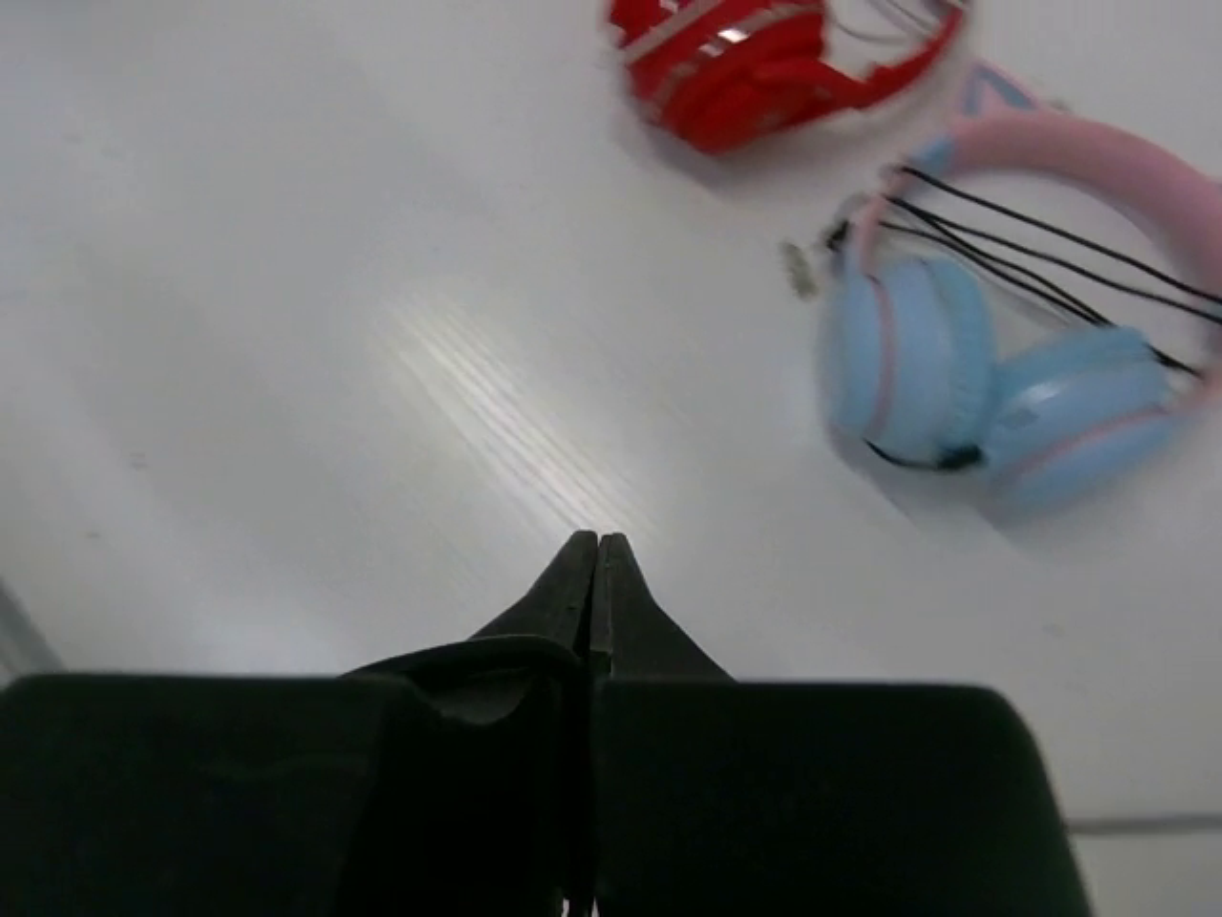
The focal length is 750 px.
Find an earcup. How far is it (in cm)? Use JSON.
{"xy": [1079, 415], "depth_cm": 27.7}
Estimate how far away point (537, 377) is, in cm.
36.4
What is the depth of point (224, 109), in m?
0.400
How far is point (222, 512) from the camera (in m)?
0.355
